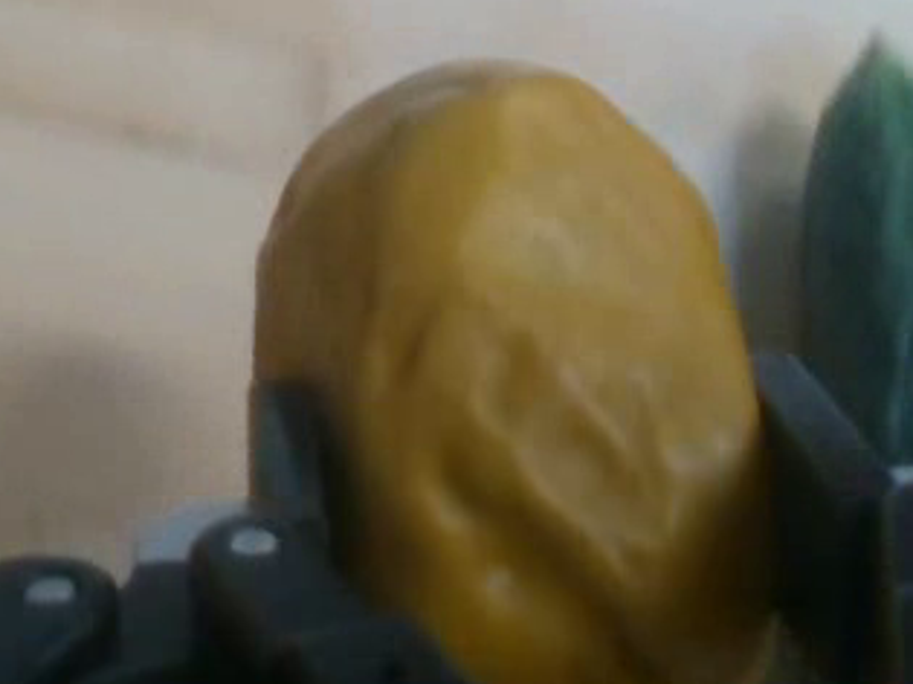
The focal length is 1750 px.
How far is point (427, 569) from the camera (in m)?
0.153
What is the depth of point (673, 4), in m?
0.368
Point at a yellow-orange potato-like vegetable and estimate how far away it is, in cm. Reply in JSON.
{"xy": [494, 285], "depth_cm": 16.1}
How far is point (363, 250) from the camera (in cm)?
17.1
